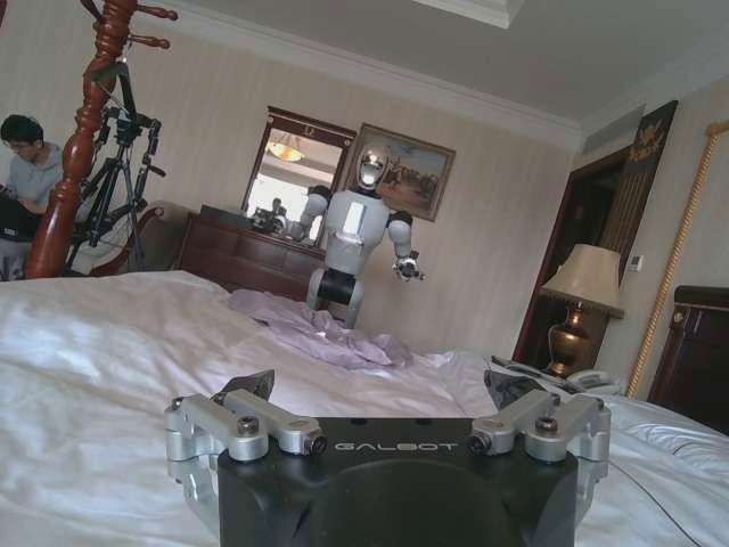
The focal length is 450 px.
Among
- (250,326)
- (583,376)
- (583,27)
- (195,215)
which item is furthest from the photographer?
(195,215)

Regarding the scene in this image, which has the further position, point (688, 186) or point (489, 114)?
point (489, 114)

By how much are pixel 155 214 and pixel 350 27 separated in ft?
6.304

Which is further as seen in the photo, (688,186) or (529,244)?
(529,244)

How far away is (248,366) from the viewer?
0.857 meters

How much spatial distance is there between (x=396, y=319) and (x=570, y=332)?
1.573m

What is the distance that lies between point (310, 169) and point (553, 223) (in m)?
2.041

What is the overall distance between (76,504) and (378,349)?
2.812 feet

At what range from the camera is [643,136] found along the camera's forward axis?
8.728ft

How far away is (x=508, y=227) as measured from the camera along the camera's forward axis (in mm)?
3678

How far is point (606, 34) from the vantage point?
98.19 inches

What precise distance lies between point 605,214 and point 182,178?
3.408 m

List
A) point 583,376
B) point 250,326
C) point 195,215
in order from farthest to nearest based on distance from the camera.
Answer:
point 195,215 > point 583,376 > point 250,326

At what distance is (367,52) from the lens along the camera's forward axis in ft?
11.567

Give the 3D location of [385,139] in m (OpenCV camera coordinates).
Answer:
(0.214, -1.131, 3.690)

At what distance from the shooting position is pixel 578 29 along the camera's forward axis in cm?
250.7

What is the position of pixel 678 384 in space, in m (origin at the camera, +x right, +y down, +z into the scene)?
(1.294, 0.440, 1.796)

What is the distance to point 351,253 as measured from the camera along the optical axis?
209.5 cm

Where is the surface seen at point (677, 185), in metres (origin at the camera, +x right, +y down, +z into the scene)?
(1.628, -0.468, 2.270)

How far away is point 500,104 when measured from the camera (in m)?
3.656

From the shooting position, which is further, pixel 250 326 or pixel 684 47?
pixel 684 47

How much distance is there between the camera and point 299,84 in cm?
366.9

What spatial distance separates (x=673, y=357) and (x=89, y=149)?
230.4 cm
